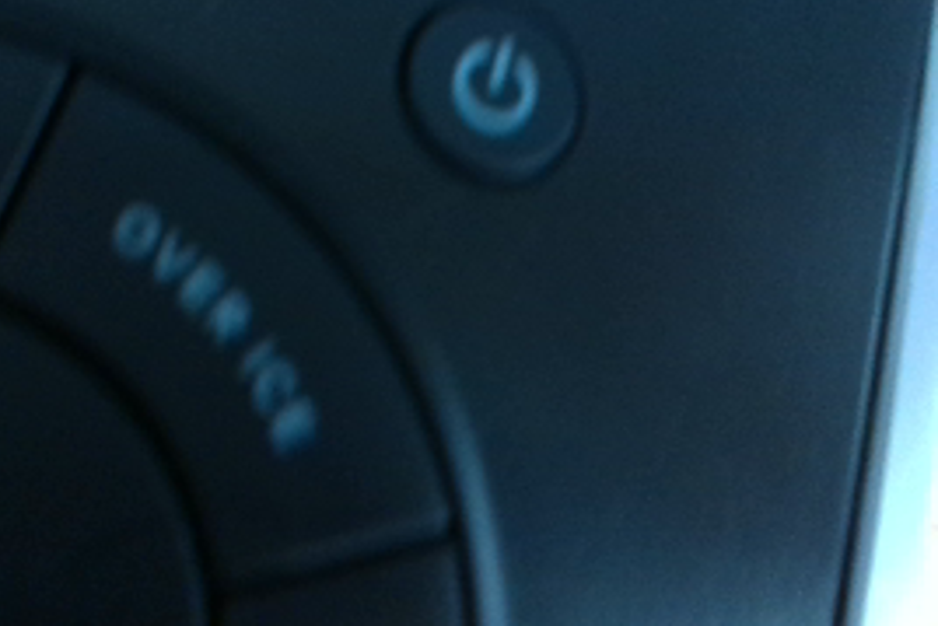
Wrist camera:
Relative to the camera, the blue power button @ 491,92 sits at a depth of 2.7 in.
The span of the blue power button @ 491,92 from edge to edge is 0.5 in.
